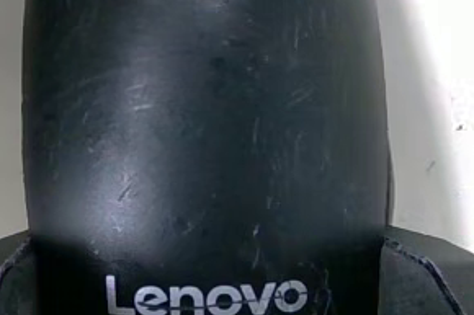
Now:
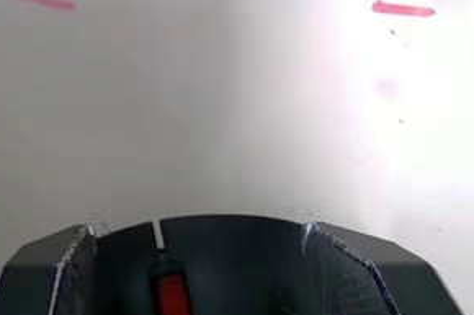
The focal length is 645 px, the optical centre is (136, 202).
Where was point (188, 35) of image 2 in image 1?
out of view
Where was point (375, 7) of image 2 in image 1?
out of view
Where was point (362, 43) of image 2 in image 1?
out of view
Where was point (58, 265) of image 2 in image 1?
on the gripper
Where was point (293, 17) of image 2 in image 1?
out of view
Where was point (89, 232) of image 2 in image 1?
on the gripper
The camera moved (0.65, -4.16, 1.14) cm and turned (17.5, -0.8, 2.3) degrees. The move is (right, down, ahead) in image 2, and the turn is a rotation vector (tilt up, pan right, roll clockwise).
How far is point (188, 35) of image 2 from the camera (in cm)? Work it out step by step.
Same point in image 1: out of view, so can't triangulate
Depth ≈ 14.7 cm
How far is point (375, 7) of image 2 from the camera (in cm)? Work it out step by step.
Same point in image 1: out of view, so can't triangulate
Depth ≈ 14.5 cm
